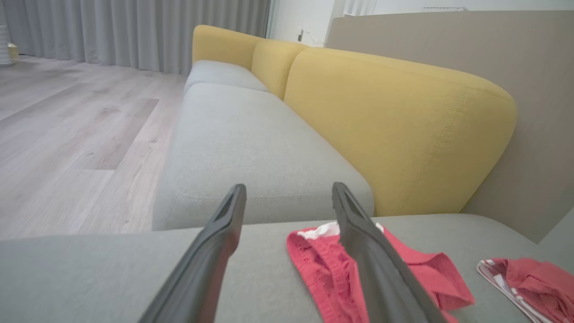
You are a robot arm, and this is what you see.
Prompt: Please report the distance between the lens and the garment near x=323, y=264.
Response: around 11in

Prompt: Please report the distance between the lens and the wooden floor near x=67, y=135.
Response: around 44in

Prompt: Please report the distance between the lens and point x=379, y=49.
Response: around 44in

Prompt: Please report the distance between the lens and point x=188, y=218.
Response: around 17in

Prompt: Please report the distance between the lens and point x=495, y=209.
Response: around 25in

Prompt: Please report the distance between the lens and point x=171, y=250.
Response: around 11in

